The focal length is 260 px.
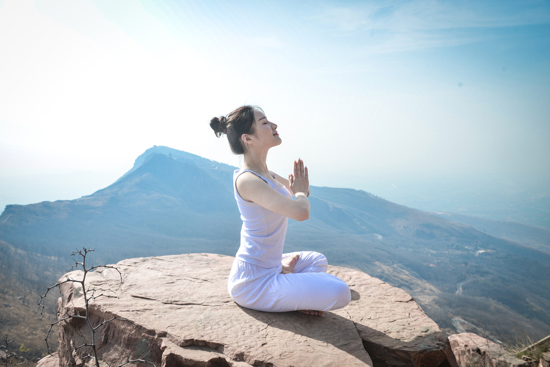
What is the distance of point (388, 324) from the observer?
11.0 ft

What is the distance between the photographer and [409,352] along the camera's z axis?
9.16 feet

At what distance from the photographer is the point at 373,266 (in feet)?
149

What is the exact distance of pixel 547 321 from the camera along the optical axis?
3956 cm

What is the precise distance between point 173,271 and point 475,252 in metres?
84.8

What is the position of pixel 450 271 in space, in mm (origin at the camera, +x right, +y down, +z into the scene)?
(35078, 17570, 52500)

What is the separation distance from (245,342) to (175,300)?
1438mm

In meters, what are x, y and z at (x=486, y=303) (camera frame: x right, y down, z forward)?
(30.57, 17.39, 37.94)

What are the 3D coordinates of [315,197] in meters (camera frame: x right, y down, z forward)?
(11.36, 4.01, 73.25)

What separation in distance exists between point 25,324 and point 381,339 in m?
15.5

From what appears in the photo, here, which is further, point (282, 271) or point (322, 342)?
point (282, 271)

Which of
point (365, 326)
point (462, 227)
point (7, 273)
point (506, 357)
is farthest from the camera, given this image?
point (462, 227)

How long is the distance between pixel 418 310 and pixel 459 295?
156 feet

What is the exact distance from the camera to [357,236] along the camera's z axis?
69375 millimetres

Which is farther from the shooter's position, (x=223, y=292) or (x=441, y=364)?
(x=223, y=292)

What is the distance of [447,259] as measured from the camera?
199 feet

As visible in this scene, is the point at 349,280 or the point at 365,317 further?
the point at 349,280

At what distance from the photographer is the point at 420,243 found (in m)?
73.2

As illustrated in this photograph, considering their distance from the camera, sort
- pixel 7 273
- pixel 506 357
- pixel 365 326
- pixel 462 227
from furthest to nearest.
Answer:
1. pixel 462 227
2. pixel 7 273
3. pixel 506 357
4. pixel 365 326

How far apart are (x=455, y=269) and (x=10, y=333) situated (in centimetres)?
6575

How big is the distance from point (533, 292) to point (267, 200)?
73.9 meters

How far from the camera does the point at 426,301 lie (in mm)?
35062

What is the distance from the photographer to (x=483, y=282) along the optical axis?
48.0m
